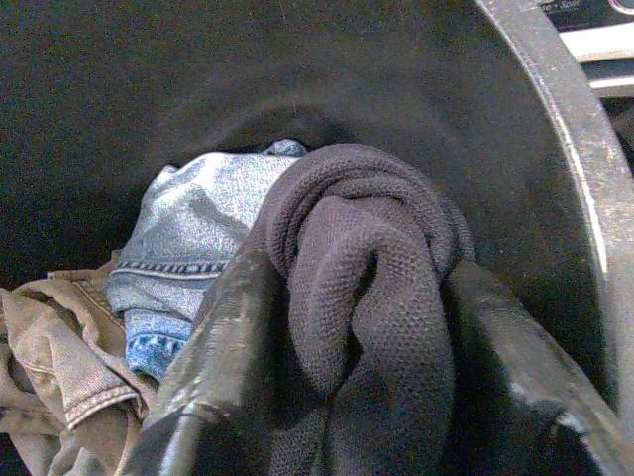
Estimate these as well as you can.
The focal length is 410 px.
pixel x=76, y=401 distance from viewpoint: 179 mm.
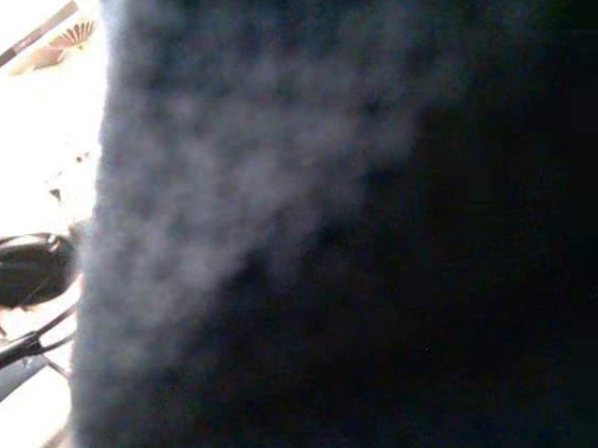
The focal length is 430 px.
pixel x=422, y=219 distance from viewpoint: 62 mm.
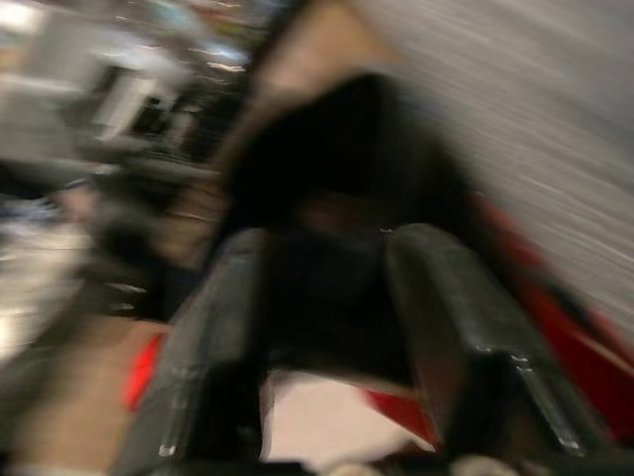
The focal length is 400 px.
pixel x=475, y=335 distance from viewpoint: 60 mm.
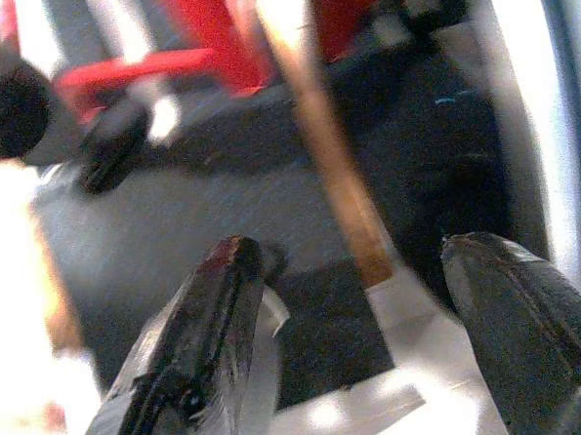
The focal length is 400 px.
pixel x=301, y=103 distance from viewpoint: 659 mm.
